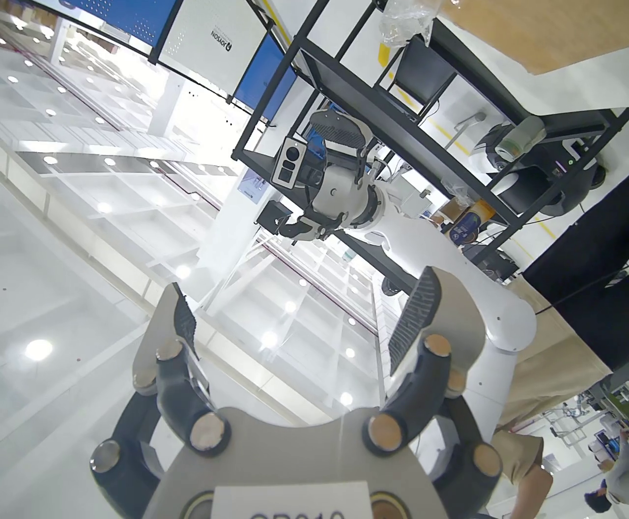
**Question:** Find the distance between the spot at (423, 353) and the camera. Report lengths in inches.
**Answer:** I'd estimate 2.8 in.

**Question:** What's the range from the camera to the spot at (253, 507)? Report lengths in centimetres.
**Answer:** 4.6 cm from the camera.

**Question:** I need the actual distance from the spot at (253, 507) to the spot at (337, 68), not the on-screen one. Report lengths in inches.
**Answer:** It's about 30.7 in.

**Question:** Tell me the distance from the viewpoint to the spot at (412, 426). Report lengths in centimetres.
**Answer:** Looks like 6.1 cm.

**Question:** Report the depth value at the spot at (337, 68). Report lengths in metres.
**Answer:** The camera is 0.588 m from the spot at (337, 68).

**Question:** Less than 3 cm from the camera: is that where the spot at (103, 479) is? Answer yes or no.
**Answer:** No

